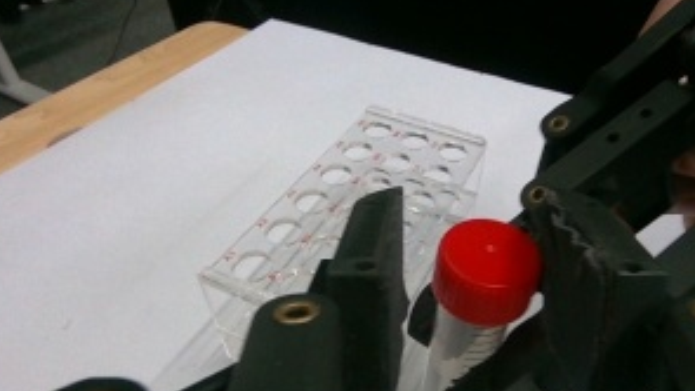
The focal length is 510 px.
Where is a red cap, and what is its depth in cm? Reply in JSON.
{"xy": [486, 272], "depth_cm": 10.0}
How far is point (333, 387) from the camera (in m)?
0.058
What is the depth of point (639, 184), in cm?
14.5
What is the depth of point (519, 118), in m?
0.454
